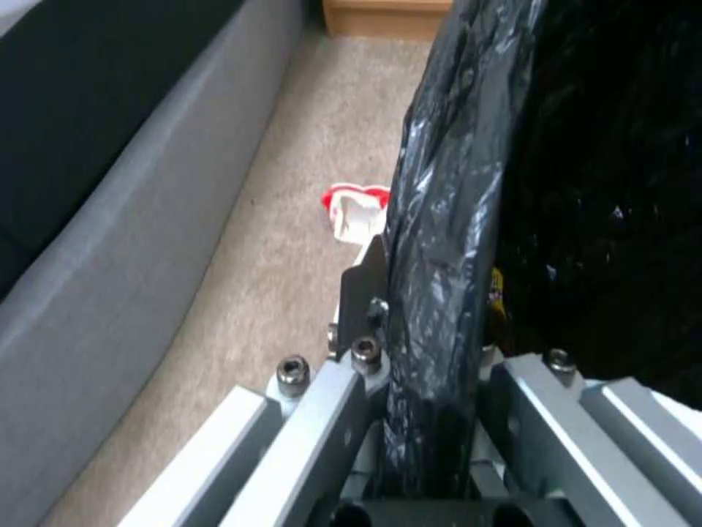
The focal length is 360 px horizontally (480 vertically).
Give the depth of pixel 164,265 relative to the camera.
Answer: About 47.5 centimetres
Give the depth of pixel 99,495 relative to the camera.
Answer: About 41.6 centimetres
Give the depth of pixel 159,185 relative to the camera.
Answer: About 45.2 centimetres
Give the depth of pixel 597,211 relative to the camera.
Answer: About 19.2 centimetres
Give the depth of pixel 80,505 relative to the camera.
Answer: About 41.4 centimetres
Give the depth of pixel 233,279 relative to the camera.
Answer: About 54.5 centimetres
